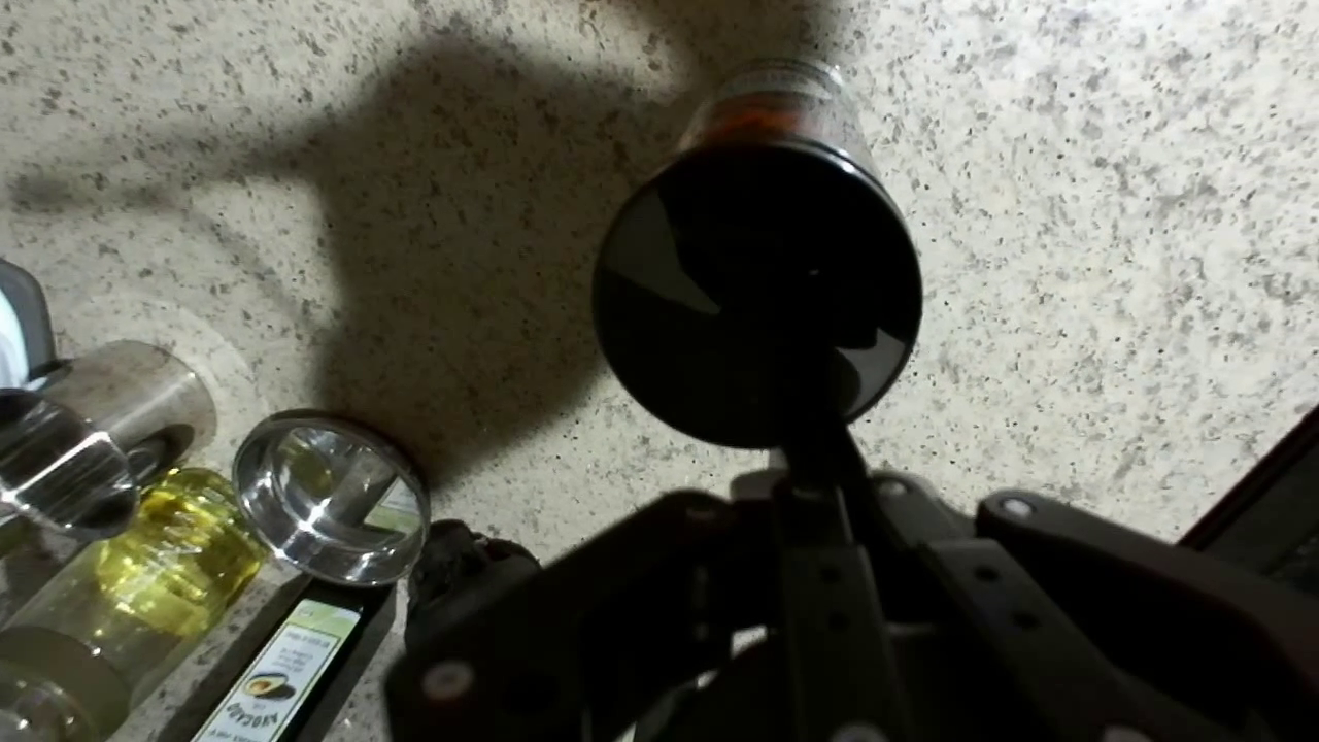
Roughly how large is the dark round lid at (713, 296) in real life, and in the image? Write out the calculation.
Real size ≈ 7.5 cm
Edges: (593, 296), (920, 296)
Size in the image = 920 - 593 = 327 px
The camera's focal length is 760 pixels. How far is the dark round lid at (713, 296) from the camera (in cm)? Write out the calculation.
Distance from the camera = focal length · real size / size in the image = 760 · 7.5 / 327 = 17.4 cm
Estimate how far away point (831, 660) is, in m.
0.08
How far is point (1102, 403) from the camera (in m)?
0.41
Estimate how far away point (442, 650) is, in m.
0.09
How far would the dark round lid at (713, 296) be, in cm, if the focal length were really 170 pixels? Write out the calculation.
Distance from the camera = focal length · real size / size in the image = 170 · 7.5 / 327 = 3.9 cm
